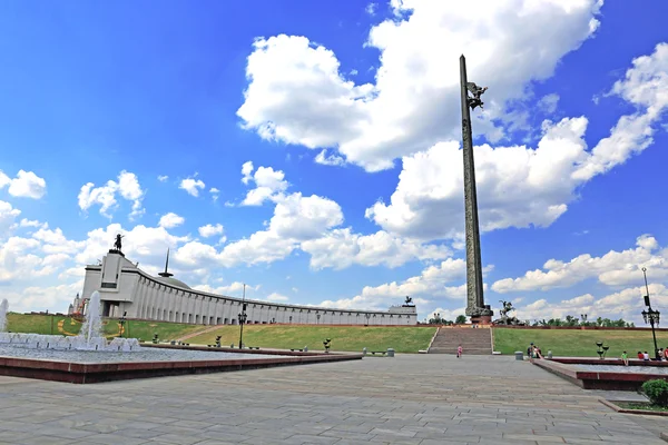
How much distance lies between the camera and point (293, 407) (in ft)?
29.8

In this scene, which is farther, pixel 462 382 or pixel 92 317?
pixel 92 317

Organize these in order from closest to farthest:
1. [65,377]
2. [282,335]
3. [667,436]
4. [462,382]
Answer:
[667,436], [65,377], [462,382], [282,335]

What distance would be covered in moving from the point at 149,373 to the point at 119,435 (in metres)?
7.76

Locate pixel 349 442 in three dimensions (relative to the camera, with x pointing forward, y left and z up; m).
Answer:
(6.21, -0.21, -3.08)

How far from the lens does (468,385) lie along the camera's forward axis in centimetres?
1506

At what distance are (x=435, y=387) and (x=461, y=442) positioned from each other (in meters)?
8.02

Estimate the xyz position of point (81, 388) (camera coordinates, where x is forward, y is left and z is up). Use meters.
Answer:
(10.11, 5.75, -3.79)

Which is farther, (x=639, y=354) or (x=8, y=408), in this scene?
(x=639, y=354)

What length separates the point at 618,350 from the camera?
136ft

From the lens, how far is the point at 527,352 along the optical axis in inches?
1683

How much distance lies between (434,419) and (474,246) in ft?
189

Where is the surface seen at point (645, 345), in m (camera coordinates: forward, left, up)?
(43.12, -30.26, -11.96)

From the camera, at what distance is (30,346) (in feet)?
110

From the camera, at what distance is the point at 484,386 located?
1480 cm

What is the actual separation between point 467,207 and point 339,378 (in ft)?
174

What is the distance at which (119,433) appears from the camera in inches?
243

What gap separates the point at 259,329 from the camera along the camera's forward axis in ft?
205

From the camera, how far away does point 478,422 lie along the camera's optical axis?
26.6 feet

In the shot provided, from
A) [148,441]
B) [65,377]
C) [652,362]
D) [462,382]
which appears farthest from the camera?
[652,362]

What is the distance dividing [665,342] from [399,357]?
29075mm

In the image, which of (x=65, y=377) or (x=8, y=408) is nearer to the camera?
(x=8, y=408)

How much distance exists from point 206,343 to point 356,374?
133 ft
